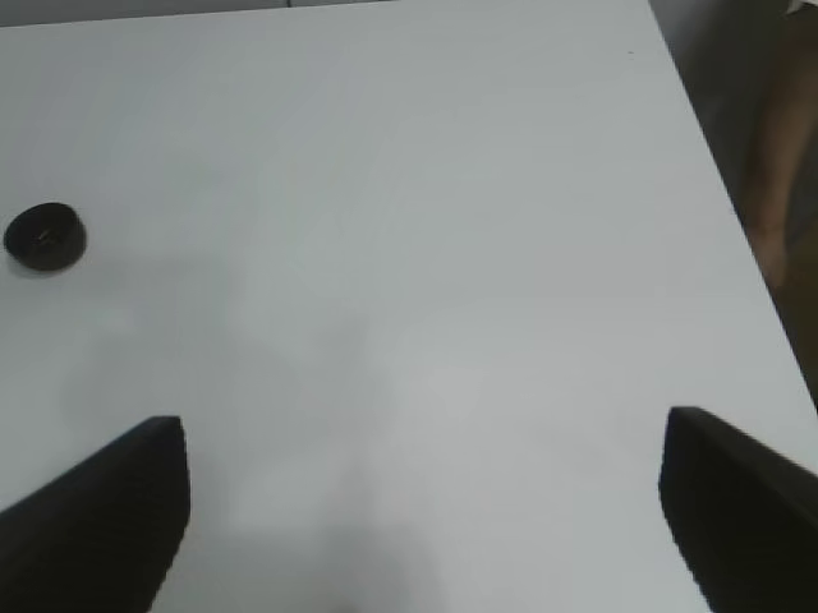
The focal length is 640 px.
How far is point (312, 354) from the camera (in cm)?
39.2
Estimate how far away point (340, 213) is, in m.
0.454
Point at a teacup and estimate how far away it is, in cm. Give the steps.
Pixel: (45, 235)
Edges: (29, 210), (63, 270)
Size in pixels = √((63 - 29)² + (270 - 210)²) = 69 px
Physical size ≈ 4.4 cm
Distance from the camera = focal length × physical size / size in pixels = 640 × 4.4 / 69 = 40.8 cm
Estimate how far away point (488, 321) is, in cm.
40.6
